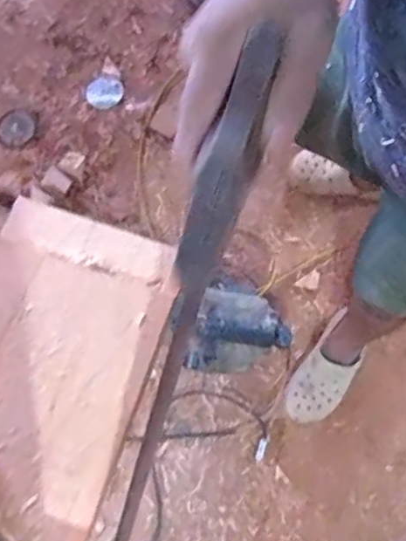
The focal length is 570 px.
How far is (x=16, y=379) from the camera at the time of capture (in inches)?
18.15

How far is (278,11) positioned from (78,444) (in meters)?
0.335

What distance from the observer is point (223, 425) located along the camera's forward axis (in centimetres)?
128.3

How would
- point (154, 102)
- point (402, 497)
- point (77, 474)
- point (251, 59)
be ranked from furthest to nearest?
point (154, 102), point (402, 497), point (77, 474), point (251, 59)

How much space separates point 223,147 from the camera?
29.8 cm

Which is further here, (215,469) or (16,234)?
(215,469)

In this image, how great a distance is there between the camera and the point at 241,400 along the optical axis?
1288 millimetres

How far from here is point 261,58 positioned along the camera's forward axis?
29.1 cm

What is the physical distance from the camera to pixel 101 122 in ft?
4.538

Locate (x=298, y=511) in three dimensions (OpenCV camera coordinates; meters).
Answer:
(0.208, 0.507, 1.249)

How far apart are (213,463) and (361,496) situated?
0.325 metres

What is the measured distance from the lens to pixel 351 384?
4.167 feet

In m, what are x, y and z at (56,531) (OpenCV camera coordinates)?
(-0.100, 0.182, 0.442)

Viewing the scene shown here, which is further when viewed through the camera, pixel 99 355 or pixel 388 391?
pixel 388 391

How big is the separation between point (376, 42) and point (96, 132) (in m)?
1.092

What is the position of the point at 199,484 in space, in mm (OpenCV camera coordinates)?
(1, 452, 1284)

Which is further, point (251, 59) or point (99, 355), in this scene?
point (99, 355)

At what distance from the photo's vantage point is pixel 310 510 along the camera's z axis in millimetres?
1246

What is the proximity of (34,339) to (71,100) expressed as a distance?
3.497 ft

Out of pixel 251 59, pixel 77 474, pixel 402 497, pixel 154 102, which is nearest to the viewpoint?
pixel 251 59

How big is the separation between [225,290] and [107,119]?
55.0cm

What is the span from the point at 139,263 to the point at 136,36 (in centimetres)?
110.0

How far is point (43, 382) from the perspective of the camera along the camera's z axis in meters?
0.459
